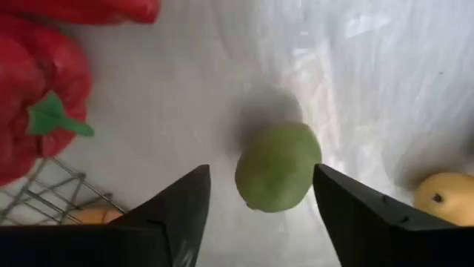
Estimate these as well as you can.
Which way is the small green round fruit at <278, 166> from the fingertips, left or right, and how far? Roughly is fine. 1 centimetre to the right.
Report fingertip-to-yellow fruit at <444, 194> range. Roughly is fine. 16 centimetres.
Lateral offset, tool tip to the red bell pepper? Roughly is fine. 9 centimetres to the left.
